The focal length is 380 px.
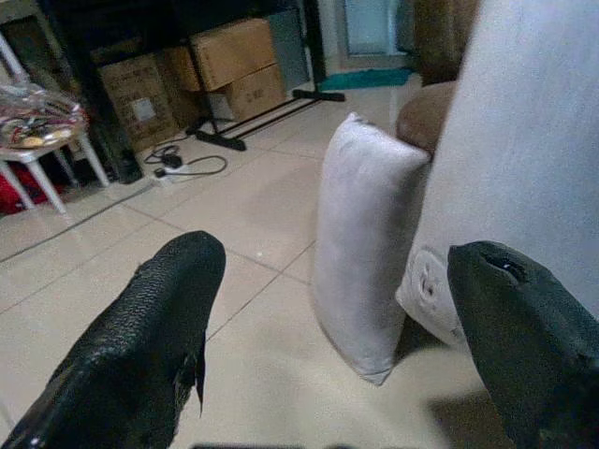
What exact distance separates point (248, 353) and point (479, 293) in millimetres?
734

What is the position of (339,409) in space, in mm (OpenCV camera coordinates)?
(55, 308, 637)

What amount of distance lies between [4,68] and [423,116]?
67.20 inches

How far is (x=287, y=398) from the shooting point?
0.667 metres

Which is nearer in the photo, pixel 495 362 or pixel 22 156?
pixel 495 362

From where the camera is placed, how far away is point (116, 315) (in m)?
0.063

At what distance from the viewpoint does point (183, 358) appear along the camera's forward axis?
0.069 metres

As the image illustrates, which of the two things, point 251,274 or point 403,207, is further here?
point 251,274

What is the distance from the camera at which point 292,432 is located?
0.617m

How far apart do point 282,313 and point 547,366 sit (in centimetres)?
79.3

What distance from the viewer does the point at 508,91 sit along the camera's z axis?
29.0 cm

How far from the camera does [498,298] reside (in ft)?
0.256

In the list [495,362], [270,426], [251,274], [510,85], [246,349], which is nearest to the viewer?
[495,362]

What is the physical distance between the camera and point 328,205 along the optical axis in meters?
0.638

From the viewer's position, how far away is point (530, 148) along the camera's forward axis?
27.5cm

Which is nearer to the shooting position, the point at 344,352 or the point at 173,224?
the point at 344,352

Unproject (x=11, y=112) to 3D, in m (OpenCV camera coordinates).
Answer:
(-0.956, -0.364, 1.231)

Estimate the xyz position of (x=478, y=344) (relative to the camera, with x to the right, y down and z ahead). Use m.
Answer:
(0.038, 0.027, 0.084)

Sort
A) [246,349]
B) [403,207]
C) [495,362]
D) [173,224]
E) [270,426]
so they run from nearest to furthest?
1. [495,362]
2. [403,207]
3. [270,426]
4. [246,349]
5. [173,224]

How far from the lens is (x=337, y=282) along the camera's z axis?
0.661 m

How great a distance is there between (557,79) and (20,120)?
1.504 meters

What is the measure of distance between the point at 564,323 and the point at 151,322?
70 mm

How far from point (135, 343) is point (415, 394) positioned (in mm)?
668
